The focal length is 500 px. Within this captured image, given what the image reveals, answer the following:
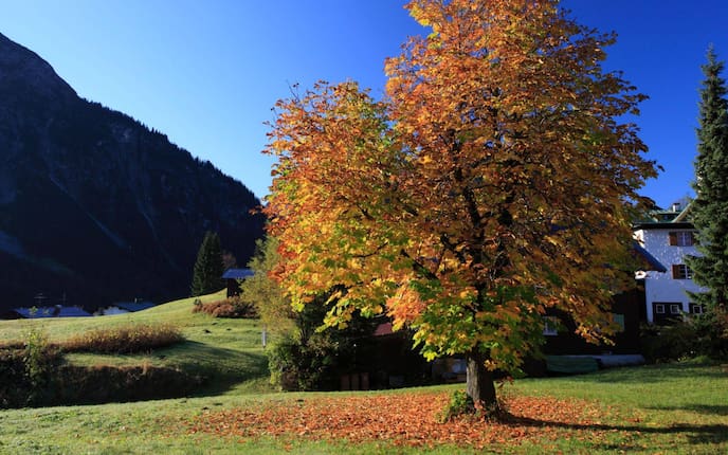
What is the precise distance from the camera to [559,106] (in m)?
11.1

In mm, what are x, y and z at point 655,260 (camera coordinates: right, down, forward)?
(24532, 2805, 42094)

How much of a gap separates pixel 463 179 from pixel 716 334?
2375 centimetres

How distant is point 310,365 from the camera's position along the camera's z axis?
26.9m

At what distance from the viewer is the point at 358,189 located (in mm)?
10562

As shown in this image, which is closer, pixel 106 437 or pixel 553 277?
pixel 553 277

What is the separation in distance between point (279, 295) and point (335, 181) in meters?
23.8

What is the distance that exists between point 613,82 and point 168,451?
41.2 feet

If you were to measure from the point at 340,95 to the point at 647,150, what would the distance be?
23.2 feet

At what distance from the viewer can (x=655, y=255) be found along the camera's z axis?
166 feet

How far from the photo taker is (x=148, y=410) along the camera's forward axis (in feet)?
55.9

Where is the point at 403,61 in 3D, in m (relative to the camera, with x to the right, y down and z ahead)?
(1.01, -4.22, 12.74)

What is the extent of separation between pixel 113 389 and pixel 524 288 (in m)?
23.6

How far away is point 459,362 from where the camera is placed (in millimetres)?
28094

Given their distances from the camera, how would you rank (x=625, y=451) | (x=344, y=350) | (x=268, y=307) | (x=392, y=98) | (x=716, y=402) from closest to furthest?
(x=625, y=451) < (x=392, y=98) < (x=716, y=402) < (x=344, y=350) < (x=268, y=307)

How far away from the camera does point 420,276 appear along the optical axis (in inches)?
439

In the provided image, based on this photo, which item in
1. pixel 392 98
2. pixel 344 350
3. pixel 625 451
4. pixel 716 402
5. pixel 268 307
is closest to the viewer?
pixel 625 451

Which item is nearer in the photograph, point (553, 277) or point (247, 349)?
point (553, 277)

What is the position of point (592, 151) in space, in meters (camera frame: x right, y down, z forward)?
(5.06, -1.68, 11.10)

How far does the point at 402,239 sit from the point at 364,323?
61.1 ft

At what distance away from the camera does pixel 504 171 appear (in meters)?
11.2

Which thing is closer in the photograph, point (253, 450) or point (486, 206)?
point (253, 450)

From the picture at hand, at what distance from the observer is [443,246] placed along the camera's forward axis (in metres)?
11.7
